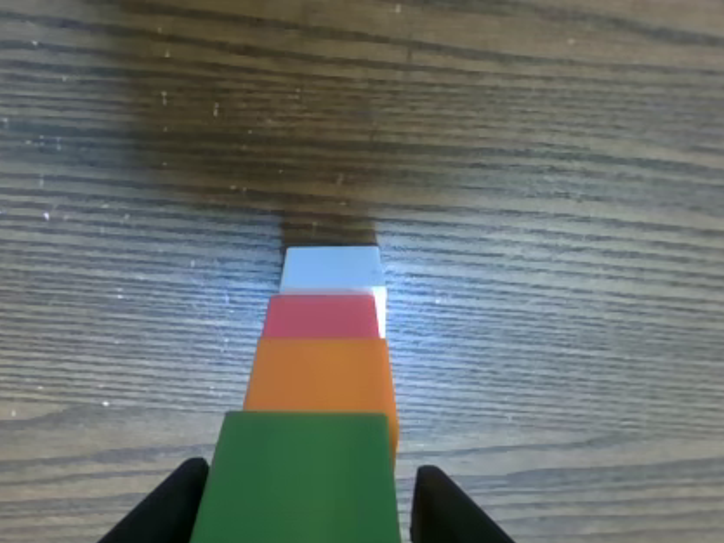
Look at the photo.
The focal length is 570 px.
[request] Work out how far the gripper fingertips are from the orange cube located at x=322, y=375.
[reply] 2.1 cm.
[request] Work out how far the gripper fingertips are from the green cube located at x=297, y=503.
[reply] 2.6 cm.
